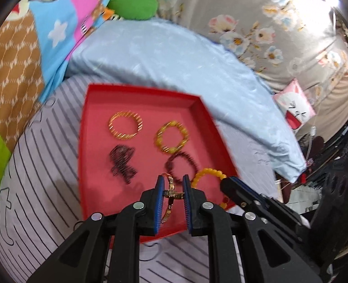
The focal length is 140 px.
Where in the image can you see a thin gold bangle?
(171, 188)

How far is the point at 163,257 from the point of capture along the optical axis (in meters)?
0.147

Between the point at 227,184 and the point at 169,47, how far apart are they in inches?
19.69

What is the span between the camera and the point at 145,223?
6.8 centimetres

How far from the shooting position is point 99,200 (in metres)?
0.155

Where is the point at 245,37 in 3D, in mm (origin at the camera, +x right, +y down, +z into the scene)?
(526, -764, 705)

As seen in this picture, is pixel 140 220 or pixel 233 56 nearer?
pixel 140 220

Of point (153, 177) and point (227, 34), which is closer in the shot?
point (153, 177)

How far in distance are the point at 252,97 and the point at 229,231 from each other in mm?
677

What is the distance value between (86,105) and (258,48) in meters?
1.167

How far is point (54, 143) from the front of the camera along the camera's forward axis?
0.160 meters

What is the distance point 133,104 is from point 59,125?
0.497 feet

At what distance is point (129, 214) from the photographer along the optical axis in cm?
7.0

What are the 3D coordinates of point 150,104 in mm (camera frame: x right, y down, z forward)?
(-49, -77, 281)

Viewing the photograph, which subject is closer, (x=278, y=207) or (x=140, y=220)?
(x=140, y=220)

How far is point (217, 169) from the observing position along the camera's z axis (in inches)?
10.44

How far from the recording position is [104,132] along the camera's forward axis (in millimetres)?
210

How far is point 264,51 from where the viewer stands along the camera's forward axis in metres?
0.741
